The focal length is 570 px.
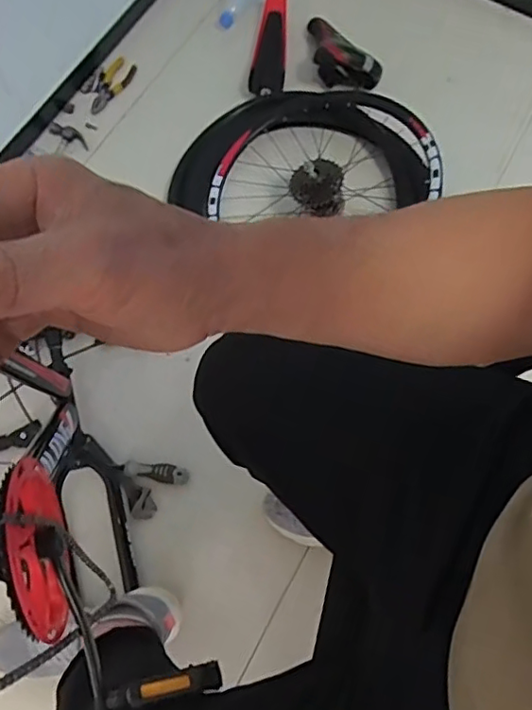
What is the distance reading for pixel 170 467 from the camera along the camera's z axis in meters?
0.99

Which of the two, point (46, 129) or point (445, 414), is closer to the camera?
point (445, 414)

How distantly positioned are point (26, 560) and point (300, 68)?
119.0cm

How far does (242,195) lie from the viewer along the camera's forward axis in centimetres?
119.9

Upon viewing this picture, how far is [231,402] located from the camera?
52.1 centimetres

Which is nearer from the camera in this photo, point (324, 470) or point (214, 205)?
point (324, 470)

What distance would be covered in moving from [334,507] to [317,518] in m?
0.03

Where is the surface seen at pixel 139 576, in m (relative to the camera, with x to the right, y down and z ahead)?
(-0.214, 0.374, 0.953)

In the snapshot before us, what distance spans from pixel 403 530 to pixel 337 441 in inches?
3.68

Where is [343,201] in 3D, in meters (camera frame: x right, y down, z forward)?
(0.150, -0.297, 1.132)

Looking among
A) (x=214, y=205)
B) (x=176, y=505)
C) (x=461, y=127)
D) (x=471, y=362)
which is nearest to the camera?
(x=471, y=362)

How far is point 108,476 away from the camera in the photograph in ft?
3.25

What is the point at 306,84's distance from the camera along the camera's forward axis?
1.31 metres

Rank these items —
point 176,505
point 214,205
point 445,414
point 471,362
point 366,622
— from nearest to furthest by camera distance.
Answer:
1. point 471,362
2. point 445,414
3. point 366,622
4. point 176,505
5. point 214,205

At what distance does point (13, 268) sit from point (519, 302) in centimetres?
25.5

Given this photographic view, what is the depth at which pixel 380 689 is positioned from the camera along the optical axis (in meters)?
0.46

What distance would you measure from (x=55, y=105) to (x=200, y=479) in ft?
2.89

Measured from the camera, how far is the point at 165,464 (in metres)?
1.01

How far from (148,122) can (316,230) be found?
117.0 centimetres

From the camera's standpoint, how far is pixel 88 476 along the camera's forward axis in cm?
99.2

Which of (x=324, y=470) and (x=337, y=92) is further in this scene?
(x=337, y=92)

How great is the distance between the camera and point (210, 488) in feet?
3.40

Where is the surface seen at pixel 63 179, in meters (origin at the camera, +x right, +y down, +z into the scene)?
(-0.079, -0.069, 0.226)
